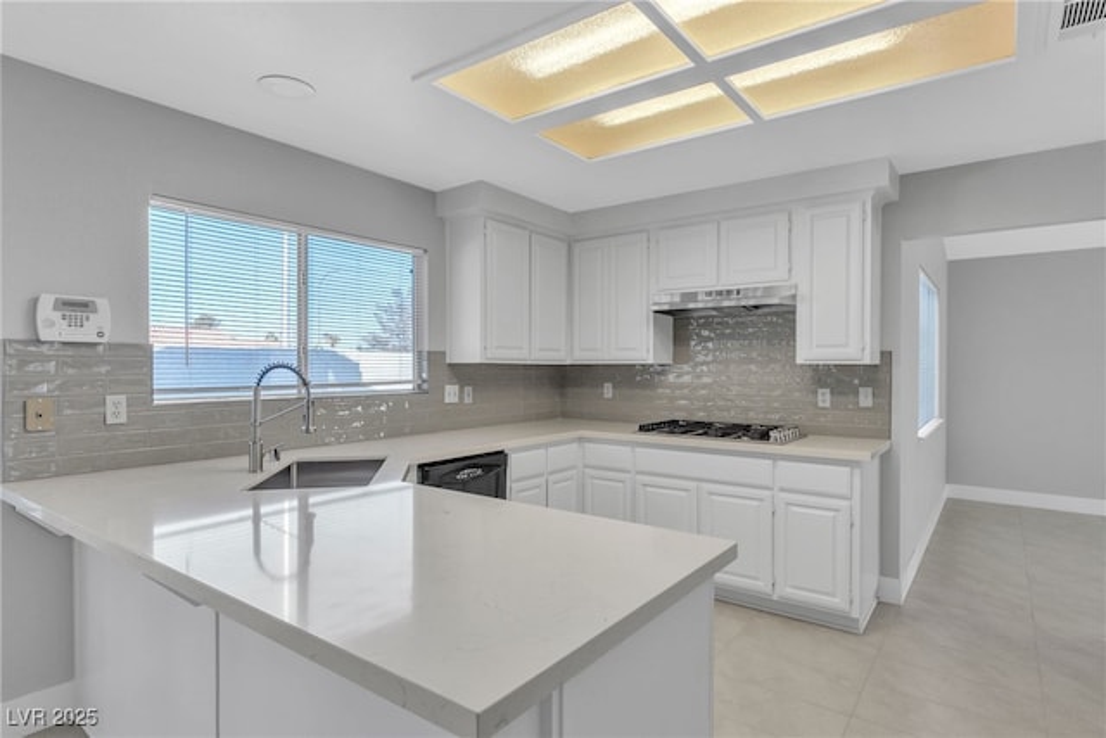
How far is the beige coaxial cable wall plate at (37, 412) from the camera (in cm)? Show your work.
Edge pixels: (39, 396), (39, 432)
Real size ≈ 13.0 cm
Apparent size = 432 − 396 = 36 px
Focal length ≈ 600 px
Distance from the camera = focal length × real size / apparent size = 600 × 13.0 / 36 = 216.7 cm
